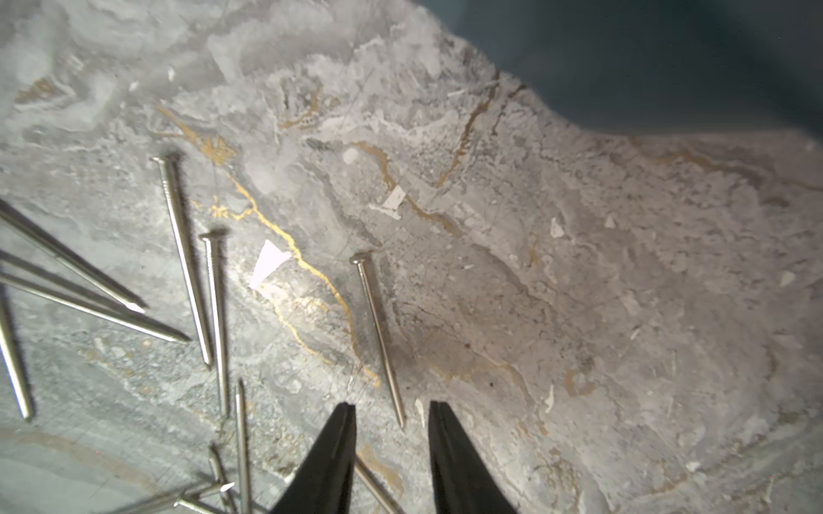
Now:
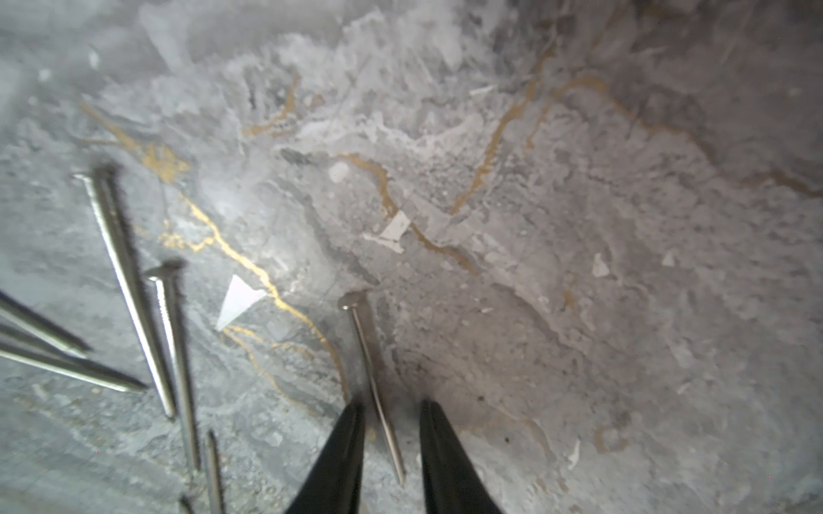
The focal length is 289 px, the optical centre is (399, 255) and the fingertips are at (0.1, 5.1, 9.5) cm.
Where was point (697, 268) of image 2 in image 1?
[633, 229]
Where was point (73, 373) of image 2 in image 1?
[131, 325]
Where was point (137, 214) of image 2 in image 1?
[194, 191]
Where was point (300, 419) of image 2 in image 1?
[316, 367]
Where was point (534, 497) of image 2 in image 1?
[518, 440]
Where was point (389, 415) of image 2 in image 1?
[391, 362]
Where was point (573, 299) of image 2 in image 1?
[537, 256]
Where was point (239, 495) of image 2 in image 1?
[262, 442]
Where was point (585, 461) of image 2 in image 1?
[559, 404]
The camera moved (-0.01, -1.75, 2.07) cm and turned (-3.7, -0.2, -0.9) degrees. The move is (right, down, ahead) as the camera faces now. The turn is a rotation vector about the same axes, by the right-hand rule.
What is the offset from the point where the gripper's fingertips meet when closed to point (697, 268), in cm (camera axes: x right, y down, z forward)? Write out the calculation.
In image 1: (633, 229)
Lens distortion: small
Without the rotation = (633, 229) rotated by (3.7, 0.2, 0.9) degrees = (637, 214)
Parallax in x = 637 - 697 = -60 px
Pixels from centre = 637 - 399 = 238 px
Depth = (focal length * move right - pixels from centre * move ahead) / parallax = (289 * (-0.01) - 238 * 2.07) / (-60) = (-2.89 - 492.66) / (-60) = -495.55 / (-60) = 8.3 cm
Right of the camera = (x - centre x) * depth / focal length = (697 - 399) * 8.3 / 289 = 8.6 cm
Down from the camera = (y - centre y) * depth / focal length = (268 - 255) * 8.3 / 289 = 0.4 cm
From the fingertips = (right, down, depth) - fingertips = (8.6, 0.4, 8.3) - (0.1, 5.1, 9.5) = (8.5, -4.7, -1.2) cm
Between the fingers? no
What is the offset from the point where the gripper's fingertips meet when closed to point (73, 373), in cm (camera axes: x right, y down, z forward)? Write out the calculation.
In image 1: (131, 325)
Lens distortion: small
Without the rotation = (131, 325) rotated by (3.7, 0.2, 0.9) degrees = (135, 301)
Parallax in y = 301 - 373 = -72 px
Pixels from centre = 301 - 255 = 46 px
Depth = (focal length * move down - pixels from centre * move ahead) / parallax = (289 * (-1.75) - 46 * 2.07) / (-72) = (-505.75 - 95.22) / (-72) = -600.97 / (-72) = 8.3 cm
Right of the camera ~ -9.4 cm
Down from the camera ~ 3.2 cm
From the fingertips = (right, down, depth) - fingertips = (-9.4, 3.2, 8.3) - (0.1, 5.1, 9.5) = (-9.5, -1.9, -1.2) cm
Between the fingers? no
